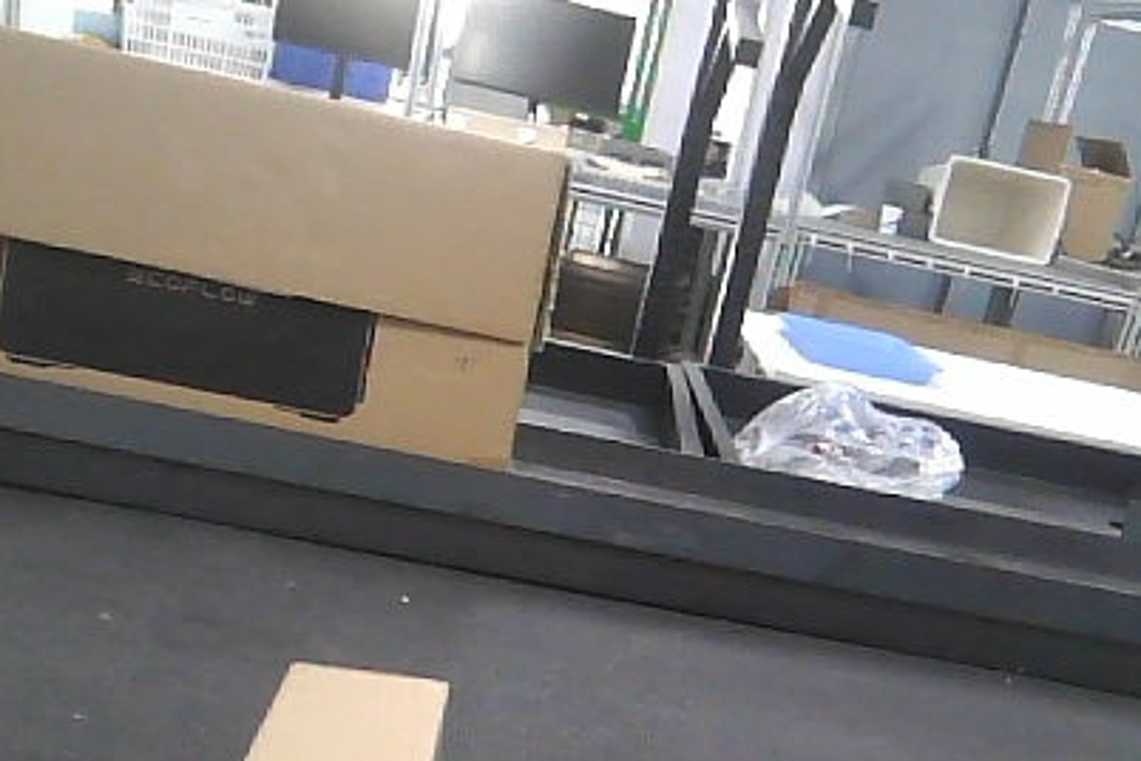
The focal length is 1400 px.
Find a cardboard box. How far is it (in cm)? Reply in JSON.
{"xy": [55, 211], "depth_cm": 93.2}
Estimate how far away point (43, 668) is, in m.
0.745
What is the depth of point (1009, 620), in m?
1.031
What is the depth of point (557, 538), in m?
0.997
